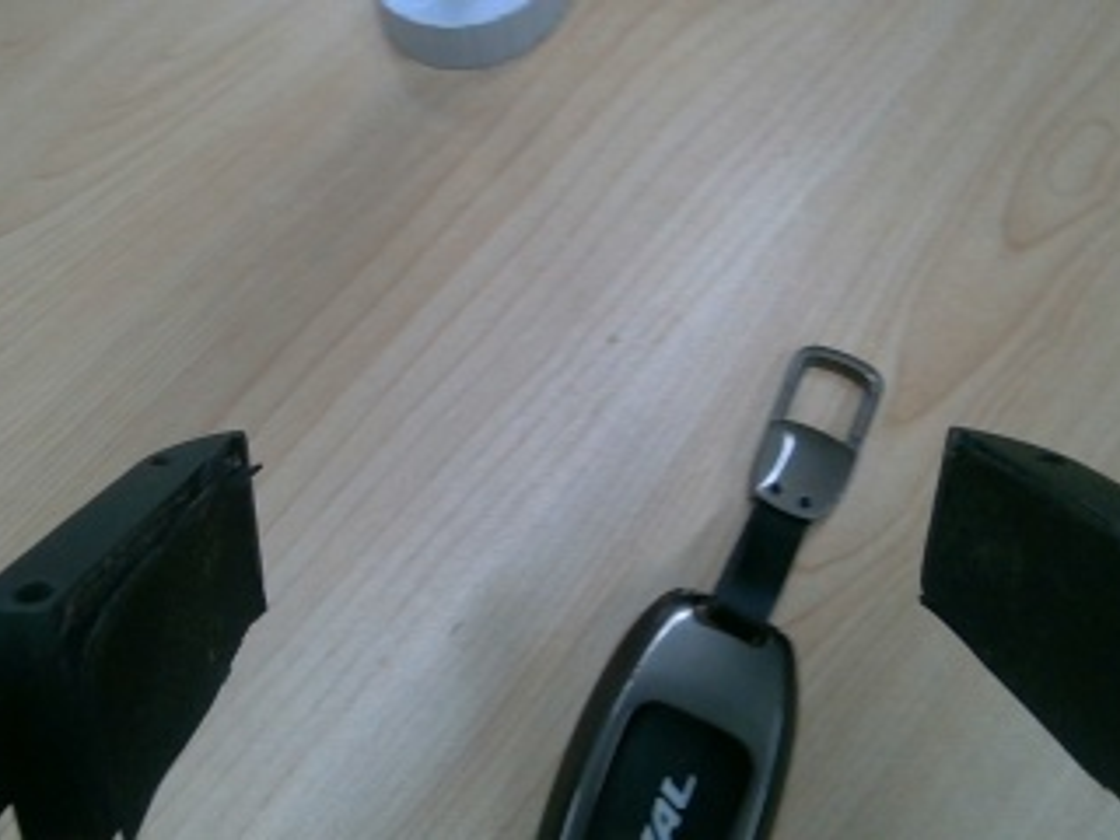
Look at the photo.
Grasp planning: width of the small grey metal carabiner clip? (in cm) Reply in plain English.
Just about 2.0 cm.
